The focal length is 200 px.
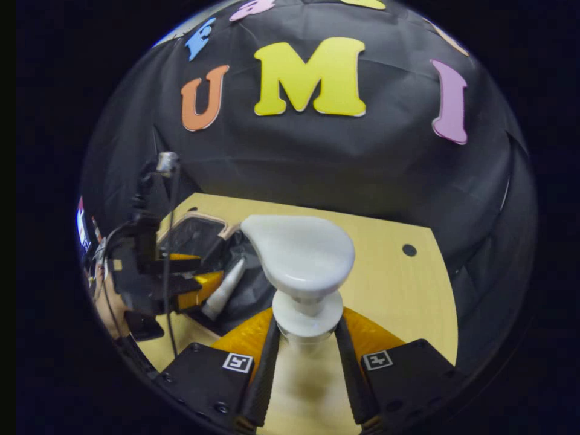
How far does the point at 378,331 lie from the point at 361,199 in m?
0.641

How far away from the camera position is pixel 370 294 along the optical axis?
0.388 meters

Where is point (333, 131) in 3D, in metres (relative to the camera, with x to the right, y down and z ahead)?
(0.129, -0.304, 0.551)

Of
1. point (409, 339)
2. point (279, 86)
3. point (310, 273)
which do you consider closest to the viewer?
point (310, 273)

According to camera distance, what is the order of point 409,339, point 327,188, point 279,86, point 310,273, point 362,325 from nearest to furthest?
point 310,273, point 362,325, point 409,339, point 279,86, point 327,188

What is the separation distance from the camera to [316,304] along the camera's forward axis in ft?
0.280

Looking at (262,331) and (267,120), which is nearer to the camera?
(262,331)

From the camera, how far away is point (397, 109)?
0.453 m

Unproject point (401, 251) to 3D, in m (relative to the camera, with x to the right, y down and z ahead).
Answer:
(0.318, 0.102, 0.498)

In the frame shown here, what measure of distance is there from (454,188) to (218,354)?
31.27 inches

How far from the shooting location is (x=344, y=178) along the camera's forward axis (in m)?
0.644

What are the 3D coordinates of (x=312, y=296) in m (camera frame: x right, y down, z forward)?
(0.008, 0.032, 0.066)

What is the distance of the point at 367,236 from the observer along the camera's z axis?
557 mm

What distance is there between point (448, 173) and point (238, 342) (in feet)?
2.461

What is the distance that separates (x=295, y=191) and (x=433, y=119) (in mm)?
563

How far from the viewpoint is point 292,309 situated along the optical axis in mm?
98

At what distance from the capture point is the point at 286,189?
0.723m

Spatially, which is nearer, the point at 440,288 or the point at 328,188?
the point at 440,288

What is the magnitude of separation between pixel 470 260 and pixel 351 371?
1087 millimetres

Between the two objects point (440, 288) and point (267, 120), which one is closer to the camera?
point (440, 288)

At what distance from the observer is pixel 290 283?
64 millimetres

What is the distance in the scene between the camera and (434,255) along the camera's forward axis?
18.50 inches

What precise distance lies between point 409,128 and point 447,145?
14.8 cm
